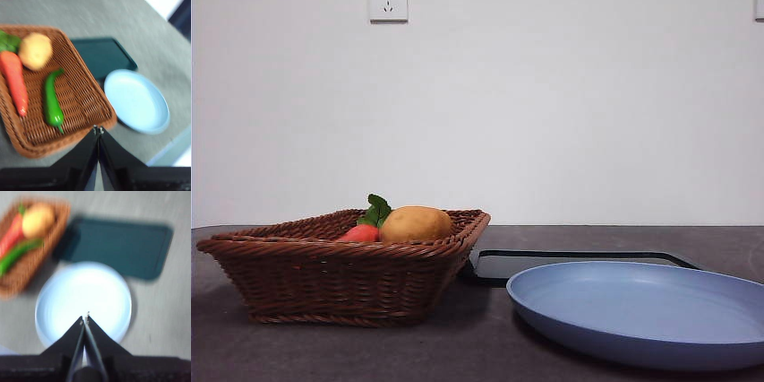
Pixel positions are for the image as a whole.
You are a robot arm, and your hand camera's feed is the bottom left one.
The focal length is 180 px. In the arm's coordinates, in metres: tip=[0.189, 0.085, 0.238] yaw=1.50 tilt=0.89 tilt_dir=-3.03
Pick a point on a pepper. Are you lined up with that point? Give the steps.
Pepper: at (14, 256)
Where the gripper would land, going straight down: (111, 363)
Offset right in the image ≈ -0.225 m
Offset up in the image ≈ 0.244 m
Image right, in the arm's axes = (cos(yaw), sin(yaw)) = (cos(1.50), sin(1.50)) = (0.071, 0.997)
Image up, in the arm's axes = (-sin(yaw), cos(yaw)) = (-0.997, 0.071)
Move = offset right × image right + offset up × image up = -0.225 × (0.071, 0.997) + 0.244 × (-0.997, 0.071) = (-0.259, -0.207) m
Goal = tip + move = (0.189, 0.085) + (-0.259, -0.207) = (-0.070, -0.122) m
Distance to move = √((-0.259)² + (-0.207)²) = 0.332 m
Lined up (within 0.02 m)? 0.332 ≥ 0.02, so no
